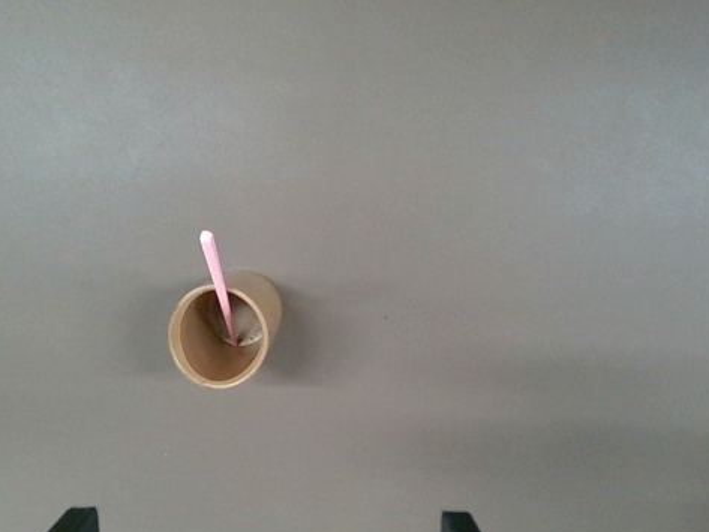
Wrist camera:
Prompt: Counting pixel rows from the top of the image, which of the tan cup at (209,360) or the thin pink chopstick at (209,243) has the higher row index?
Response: The tan cup

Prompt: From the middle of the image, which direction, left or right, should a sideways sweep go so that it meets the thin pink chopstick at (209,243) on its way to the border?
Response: Left

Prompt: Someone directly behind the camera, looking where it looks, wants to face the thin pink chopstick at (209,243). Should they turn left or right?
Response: Left

